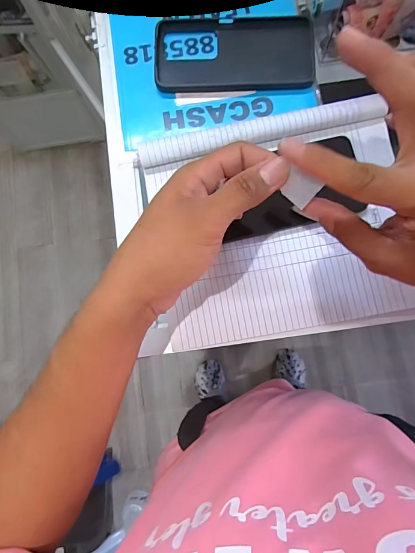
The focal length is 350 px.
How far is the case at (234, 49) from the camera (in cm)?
37.8
